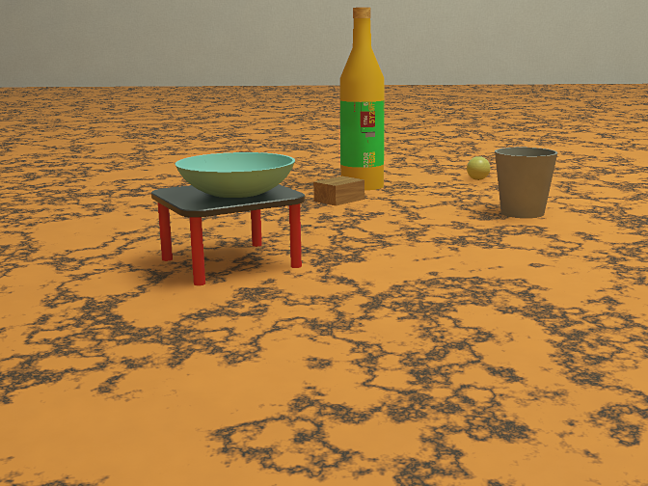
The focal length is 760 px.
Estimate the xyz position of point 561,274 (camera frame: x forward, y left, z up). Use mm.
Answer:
(838, -265, -35)

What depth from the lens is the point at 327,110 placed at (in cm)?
264.2

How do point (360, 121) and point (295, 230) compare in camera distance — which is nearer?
point (295, 230)

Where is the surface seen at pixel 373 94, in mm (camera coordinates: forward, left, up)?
(1260, -83, 248)

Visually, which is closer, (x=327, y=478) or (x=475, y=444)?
(x=327, y=478)

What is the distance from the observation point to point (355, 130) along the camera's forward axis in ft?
4.180

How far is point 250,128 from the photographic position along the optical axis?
2.158m

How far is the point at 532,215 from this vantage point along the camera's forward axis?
1089mm

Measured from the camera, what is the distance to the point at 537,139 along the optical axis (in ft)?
6.186

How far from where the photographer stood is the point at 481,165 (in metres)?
1.352

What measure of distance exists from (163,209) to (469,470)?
1.775 ft

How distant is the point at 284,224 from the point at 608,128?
4.388 ft

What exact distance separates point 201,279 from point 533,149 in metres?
0.574

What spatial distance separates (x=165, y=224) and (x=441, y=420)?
1.583ft

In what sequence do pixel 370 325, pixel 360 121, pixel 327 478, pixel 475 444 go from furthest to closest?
pixel 360 121 → pixel 370 325 → pixel 475 444 → pixel 327 478

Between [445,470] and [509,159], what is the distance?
2.232 feet

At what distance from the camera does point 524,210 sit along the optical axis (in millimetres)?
1086

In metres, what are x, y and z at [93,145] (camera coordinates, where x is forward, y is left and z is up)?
(1.872, 0.564, 0.239)

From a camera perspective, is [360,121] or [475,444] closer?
[475,444]

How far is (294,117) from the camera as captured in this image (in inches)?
96.10

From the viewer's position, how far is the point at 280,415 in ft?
1.773

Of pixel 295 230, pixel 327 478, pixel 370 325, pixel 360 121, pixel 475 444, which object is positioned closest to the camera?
pixel 327 478

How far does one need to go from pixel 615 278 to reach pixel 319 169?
2.569ft
